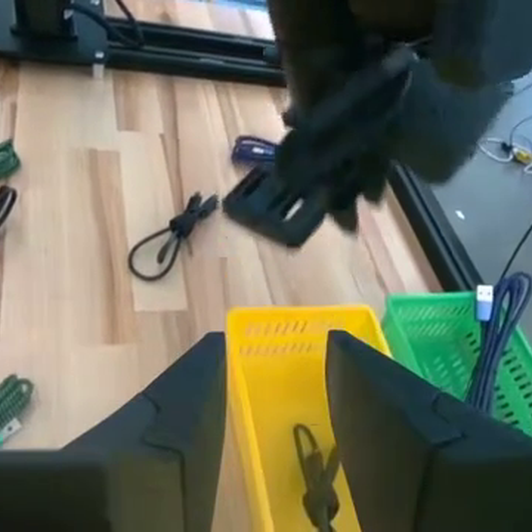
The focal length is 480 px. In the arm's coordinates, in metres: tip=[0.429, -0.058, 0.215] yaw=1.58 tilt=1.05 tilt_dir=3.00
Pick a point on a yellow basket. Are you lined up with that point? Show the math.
Yellow basket: at (277, 337)
Spot straight below the gripper: (157, 530)
Gap right in the picture ≈ 0.069 m
Gap up in the picture ≈ 0.121 m
Picture right, in the arm's axes = (cos(yaw), sin(yaw)) = (cos(1.58), sin(1.58)) = (-0.009, 1.000)
Picture up, in the arm's axes = (-sin(yaw), cos(yaw)) = (-1.000, -0.009)
Move = gap right · picture right + gap up · picture up = 0.069 · (-0.009, 1.000) + 0.121 · (-1.000, -0.009) = (-0.122, 0.068) m
New position = tip + move = (0.429, -0.058) + (-0.122, 0.068) = (0.307, 0.010) m
Distance to move = √((-0.122)² + 0.068²) = 0.140 m
Lined up (within 0.02 m)? 0.140 ≥ 0.02, so no
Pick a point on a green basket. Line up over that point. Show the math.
Green basket: at (432, 325)
Spot straight below the gripper: (157, 530)
Gap right in the picture ≈ 0.210 m
Gap up in the picture ≈ 0.158 m
Picture right, in the arm's axes = (cos(yaw), sin(yaw)) = (cos(1.58), sin(1.58)) = (-0.009, 1.000)
Picture up, in the arm's axes = (-sin(yaw), cos(yaw)) = (-1.000, -0.009)
Move = gap right · picture right + gap up · picture up = 0.210 · (-0.009, 1.000) + 0.158 · (-1.000, -0.009) = (-0.160, 0.209) m
New position = tip + move = (0.429, -0.058) + (-0.160, 0.209) = (0.269, 0.151) m
Distance to move = √((-0.160)² + 0.209²) = 0.263 m
Already lined up (within 0.02 m)? 0.263 ≥ 0.02, so no
